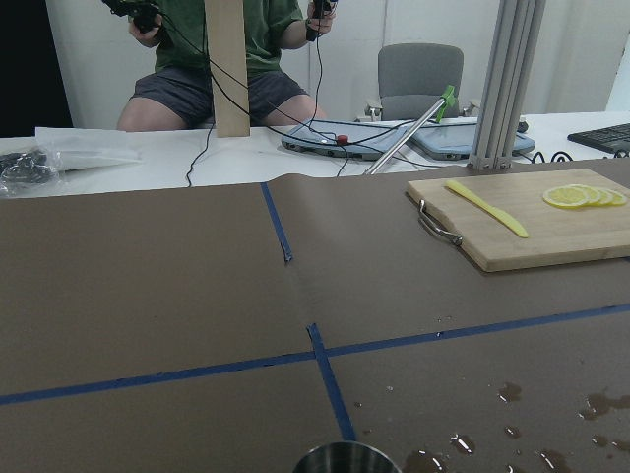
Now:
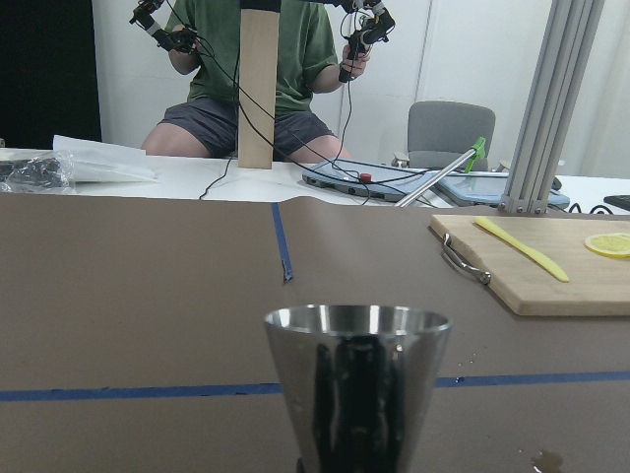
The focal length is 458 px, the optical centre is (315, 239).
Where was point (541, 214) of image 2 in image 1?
[506, 169]
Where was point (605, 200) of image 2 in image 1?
[569, 138]
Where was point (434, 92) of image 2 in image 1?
[401, 33]
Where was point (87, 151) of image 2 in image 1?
[69, 139]
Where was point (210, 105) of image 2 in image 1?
[179, 74]
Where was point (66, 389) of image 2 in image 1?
[128, 378]
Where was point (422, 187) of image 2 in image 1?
[398, 144]
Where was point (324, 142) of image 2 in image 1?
[298, 102]
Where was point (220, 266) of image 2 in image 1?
[227, 253]
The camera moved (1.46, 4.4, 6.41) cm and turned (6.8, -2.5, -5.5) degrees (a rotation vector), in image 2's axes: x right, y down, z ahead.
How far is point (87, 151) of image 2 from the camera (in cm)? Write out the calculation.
Match in image 1: (69, 139)
Lens distortion: small
Without the rotation = (69, 139) rotated by (-6.8, 2.5, 5.5) degrees = (107, 175)
Parallax in y = 175 − 151 = 24 px
Pixels from centre = 175 − 239 = -64 px
Depth = (focal length × move down − pixels from centre × move ahead) ÷ parallax = (458 × 4.4 − (-64) × 6.41) ÷ 24 = (2015.2 − (-410.24)) ÷ 24 = 2425.44 ÷ 24 = 101.1 cm
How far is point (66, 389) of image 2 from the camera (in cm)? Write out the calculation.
Match in image 1: (128, 378)
Lens distortion: small
Without the rotation = (128, 378) rotated by (-6.8, 2.5, 5.5) degrees = (128, 418)
Parallax in x = 128 − 66 = 62 px
Pixels from centre = 128 − 315 = -187 px
Depth = (focal length × move right − pixels from centre × move ahead) ÷ parallax = (458 × 1.46 − (-187) × 6.41) ÷ 62 = (668.68 − (-1198.67)) ÷ 62 = 1867.35 ÷ 62 = 30.1 cm
